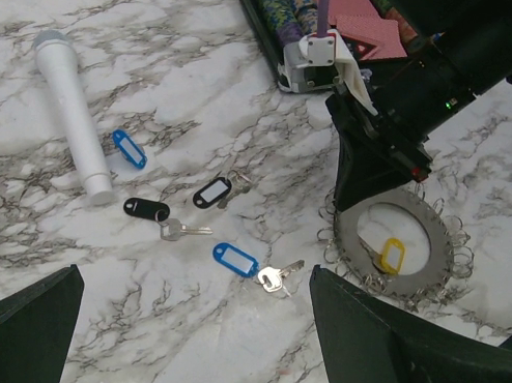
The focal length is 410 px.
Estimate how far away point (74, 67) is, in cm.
46.6
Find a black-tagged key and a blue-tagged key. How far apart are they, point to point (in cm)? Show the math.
Black-tagged key: at (139, 207), depth ≈ 42.0 cm
Blue-tagged key: at (134, 154), depth ≈ 43.9 cm
Offset in the image plane ≈ 5.9 cm
Depth offset = 43.9 - 42.0 = 1.9 cm
Total distance = √(offset in the image plane² + depth offset²) = √(5.9² + 1.9²) = 6.2 cm
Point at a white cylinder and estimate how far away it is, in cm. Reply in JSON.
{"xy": [56, 56], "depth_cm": 45.7}
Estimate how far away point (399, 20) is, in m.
0.58
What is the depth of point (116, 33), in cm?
55.0
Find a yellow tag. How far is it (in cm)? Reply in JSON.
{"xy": [392, 258], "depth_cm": 42.9}
